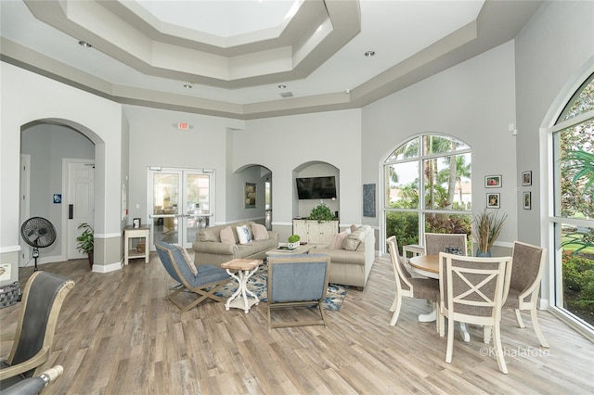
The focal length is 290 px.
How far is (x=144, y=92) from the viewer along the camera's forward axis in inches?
253

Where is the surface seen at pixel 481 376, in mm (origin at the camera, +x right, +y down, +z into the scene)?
(1500, 1462, 2324)

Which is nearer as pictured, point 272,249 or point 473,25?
point 473,25

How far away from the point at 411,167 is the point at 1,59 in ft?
24.2

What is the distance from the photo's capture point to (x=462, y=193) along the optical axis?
209 inches

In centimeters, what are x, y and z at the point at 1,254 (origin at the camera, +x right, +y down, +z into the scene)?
(-428, 83, 413)

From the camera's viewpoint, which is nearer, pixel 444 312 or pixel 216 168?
pixel 444 312

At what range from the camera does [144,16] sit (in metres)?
4.29

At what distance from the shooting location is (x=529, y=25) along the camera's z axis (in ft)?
12.6

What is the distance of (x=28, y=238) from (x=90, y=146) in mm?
2879

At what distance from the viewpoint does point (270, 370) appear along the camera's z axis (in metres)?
2.43

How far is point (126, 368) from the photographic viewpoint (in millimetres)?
2471

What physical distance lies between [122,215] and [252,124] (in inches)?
163

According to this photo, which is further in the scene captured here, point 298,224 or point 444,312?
point 298,224

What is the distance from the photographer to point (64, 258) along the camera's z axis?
651 cm

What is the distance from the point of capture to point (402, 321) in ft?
11.1

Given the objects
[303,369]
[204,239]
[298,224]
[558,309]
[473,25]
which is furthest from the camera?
[298,224]

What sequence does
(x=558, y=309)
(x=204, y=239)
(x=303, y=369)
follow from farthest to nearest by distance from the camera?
1. (x=204, y=239)
2. (x=558, y=309)
3. (x=303, y=369)

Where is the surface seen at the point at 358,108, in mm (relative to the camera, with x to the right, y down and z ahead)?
(1580, -2269, 7309)

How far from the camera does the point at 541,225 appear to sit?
3.66 metres

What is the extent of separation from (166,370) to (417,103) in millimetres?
6017

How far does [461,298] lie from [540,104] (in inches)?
114

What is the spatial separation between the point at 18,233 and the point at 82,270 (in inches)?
65.1
